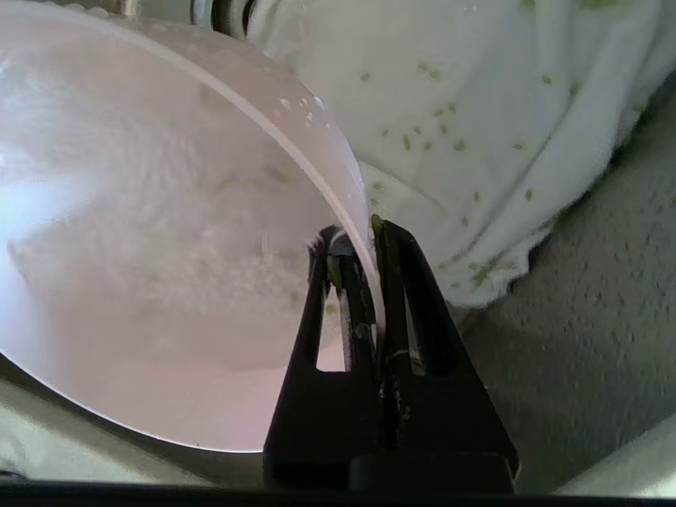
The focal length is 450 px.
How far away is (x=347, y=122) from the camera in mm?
357

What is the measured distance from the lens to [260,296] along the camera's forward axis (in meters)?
0.160

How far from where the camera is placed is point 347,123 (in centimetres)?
35.7

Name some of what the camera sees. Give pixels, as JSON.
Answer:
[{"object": "herb-flecked white cloth", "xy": [471, 106]}, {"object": "pale pink bowl", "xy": [105, 233]}]

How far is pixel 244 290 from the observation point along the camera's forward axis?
16.0 centimetres
